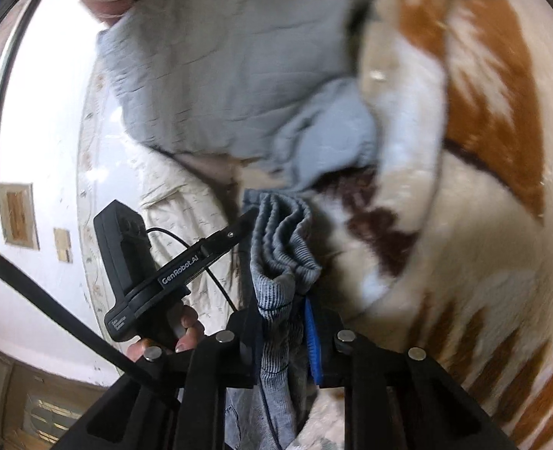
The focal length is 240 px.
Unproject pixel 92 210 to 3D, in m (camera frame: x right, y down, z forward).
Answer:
(-0.733, -0.065, 0.720)

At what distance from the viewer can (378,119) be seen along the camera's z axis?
128mm

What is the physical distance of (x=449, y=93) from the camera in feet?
0.23

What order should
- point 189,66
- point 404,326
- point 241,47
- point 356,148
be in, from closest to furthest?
1. point 404,326
2. point 356,148
3. point 241,47
4. point 189,66

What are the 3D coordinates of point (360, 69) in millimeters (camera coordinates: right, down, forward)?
(57, -108, 128)

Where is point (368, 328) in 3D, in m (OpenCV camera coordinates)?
(0.052, 0.059, 0.117)

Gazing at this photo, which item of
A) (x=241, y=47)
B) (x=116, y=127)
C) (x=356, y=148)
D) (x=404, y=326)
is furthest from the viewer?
(x=116, y=127)

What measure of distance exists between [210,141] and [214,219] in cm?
21.7

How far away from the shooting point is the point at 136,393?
5.0cm

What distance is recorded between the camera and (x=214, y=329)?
1.745ft

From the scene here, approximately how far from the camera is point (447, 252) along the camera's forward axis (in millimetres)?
88

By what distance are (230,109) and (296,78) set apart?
8.5cm

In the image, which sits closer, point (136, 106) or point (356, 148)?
point (356, 148)

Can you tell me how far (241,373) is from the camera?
0.215 ft

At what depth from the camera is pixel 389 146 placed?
0.329 feet

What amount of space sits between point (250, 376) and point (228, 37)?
267mm

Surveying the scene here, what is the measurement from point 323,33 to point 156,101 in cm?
33.3

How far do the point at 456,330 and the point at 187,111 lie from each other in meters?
0.36

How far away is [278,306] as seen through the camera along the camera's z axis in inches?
4.10

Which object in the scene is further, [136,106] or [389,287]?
[136,106]

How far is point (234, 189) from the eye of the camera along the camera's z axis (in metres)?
0.45

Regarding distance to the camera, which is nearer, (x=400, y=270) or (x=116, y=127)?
(x=400, y=270)

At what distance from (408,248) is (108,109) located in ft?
3.07
